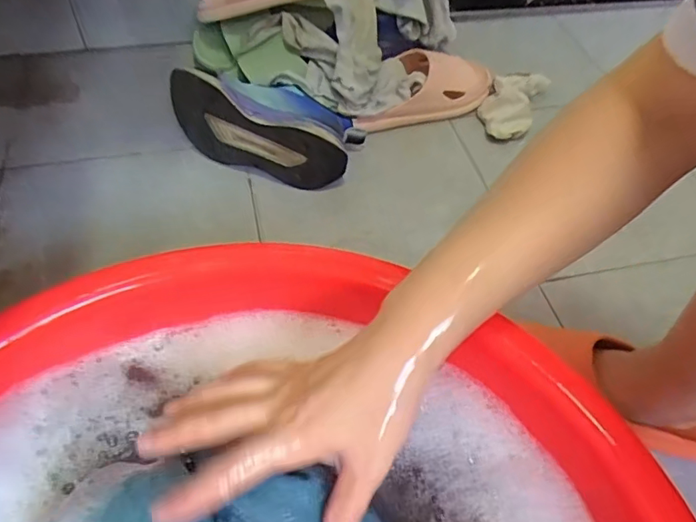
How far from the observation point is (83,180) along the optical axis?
0.64 metres

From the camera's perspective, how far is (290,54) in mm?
708

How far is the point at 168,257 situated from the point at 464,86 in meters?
0.54

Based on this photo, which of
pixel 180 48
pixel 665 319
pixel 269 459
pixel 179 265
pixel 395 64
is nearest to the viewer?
pixel 269 459

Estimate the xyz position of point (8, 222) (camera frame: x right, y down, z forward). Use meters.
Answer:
(-0.400, -0.045, 0.613)

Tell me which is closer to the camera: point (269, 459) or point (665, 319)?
point (269, 459)

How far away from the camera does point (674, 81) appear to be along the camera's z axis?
0.27 m

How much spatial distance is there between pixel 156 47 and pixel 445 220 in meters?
0.56

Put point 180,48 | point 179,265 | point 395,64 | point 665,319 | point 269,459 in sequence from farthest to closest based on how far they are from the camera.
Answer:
point 180,48 → point 395,64 → point 665,319 → point 179,265 → point 269,459

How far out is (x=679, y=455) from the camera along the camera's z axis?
1.544ft

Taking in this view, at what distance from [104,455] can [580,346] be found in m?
0.41

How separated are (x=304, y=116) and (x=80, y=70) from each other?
1.516ft

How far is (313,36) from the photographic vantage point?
28.17 inches

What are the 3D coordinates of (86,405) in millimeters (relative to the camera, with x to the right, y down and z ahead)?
(-180, 99, 358)

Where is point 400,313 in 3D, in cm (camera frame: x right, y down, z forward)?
(3.0, 3.0, 30.0)

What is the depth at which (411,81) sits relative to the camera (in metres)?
0.71

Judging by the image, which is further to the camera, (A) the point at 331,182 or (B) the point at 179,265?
(A) the point at 331,182

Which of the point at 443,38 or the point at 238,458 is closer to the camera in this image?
the point at 238,458

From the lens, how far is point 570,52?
37.38 inches

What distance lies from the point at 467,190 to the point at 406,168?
0.286ft

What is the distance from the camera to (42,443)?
1.101ft

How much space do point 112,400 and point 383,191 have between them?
0.42 m

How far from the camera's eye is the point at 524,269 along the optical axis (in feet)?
0.98
